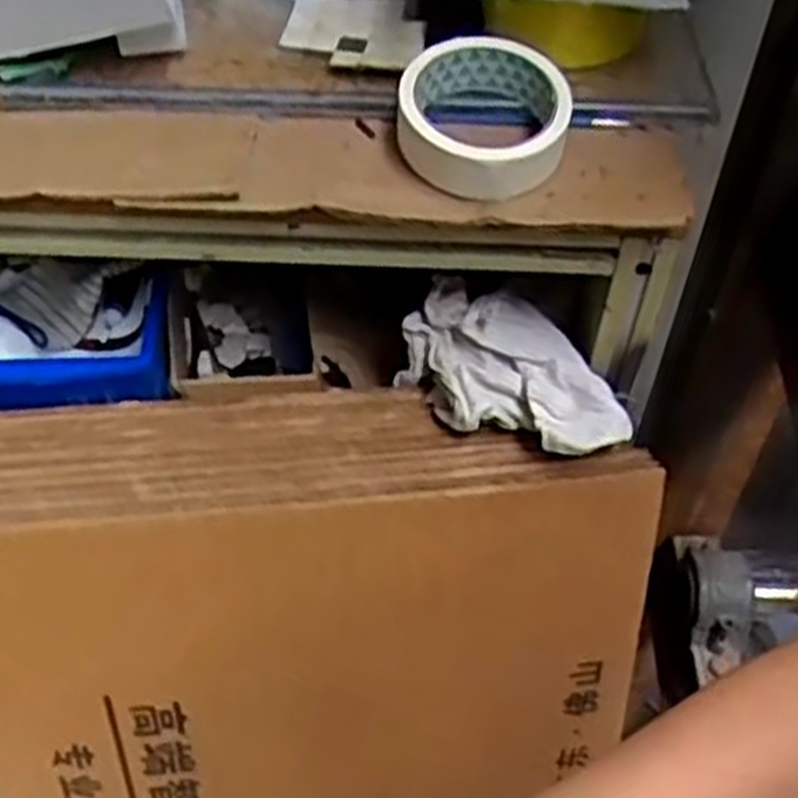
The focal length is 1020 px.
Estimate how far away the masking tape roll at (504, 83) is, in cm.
57.3
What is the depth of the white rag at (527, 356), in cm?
66.5
